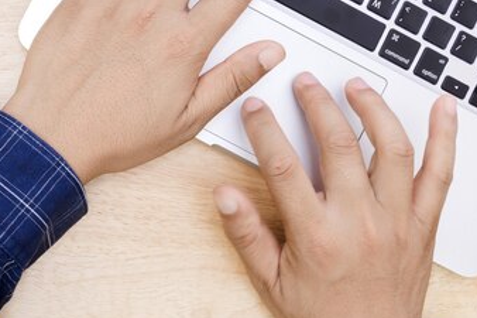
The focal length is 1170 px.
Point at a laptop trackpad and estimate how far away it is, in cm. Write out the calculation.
Position in the image: (282, 86)
Edges: (205, 69), (384, 79)
Size in pixels = √((384 − 205)² + (79 − 69)²) = 179 px
Real size ≈ 9.7 cm
Depth = focal length × real size ÷ size in pixels = 1170 × 9.7 ÷ 179 = 63.4 cm
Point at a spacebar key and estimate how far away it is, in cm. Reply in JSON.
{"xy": [325, 10], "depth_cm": 62.0}
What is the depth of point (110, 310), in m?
0.655
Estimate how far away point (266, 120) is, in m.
0.621
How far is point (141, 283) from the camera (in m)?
0.655
